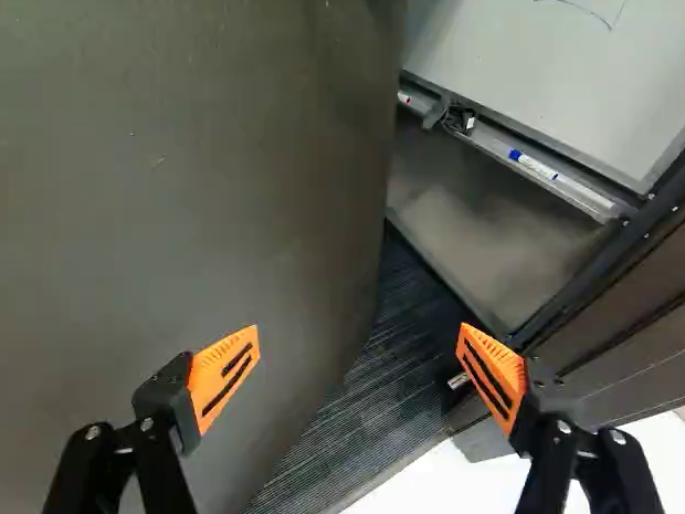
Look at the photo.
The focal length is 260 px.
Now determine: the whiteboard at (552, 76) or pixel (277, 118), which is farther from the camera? the whiteboard at (552, 76)
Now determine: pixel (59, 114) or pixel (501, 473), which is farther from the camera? pixel (501, 473)
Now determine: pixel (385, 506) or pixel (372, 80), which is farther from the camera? pixel (385, 506)
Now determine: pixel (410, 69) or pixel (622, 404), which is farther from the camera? pixel (410, 69)
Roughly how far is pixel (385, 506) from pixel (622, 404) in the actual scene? roughly 69.8 centimeters
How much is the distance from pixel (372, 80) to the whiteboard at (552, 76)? roughly 44.6 centimeters
